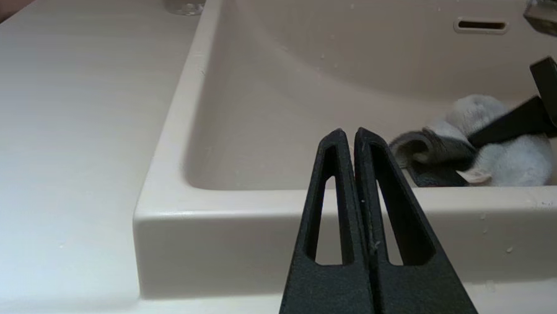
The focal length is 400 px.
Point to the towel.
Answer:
[507, 161]

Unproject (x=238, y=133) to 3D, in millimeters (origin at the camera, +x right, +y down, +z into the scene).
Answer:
(-29, -18, 306)

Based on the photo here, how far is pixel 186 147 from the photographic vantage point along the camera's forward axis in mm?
209

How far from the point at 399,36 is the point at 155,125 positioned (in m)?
0.30

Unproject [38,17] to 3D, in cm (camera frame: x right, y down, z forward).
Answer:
(-26.9, -15.7, 48.0)

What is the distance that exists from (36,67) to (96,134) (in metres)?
0.13

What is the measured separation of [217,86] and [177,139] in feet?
0.30

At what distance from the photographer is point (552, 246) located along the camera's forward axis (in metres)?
0.20

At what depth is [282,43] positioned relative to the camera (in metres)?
0.47

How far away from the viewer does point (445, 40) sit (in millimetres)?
473

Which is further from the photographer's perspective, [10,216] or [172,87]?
[172,87]

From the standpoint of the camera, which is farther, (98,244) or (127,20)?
(127,20)

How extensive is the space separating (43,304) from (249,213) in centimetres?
12.0

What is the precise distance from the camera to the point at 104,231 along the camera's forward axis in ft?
0.81

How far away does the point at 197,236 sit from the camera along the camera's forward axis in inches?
7.13

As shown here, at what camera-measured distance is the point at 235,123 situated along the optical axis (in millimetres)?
307

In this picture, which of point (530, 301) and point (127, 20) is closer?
point (530, 301)

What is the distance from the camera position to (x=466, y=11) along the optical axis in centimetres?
46.2
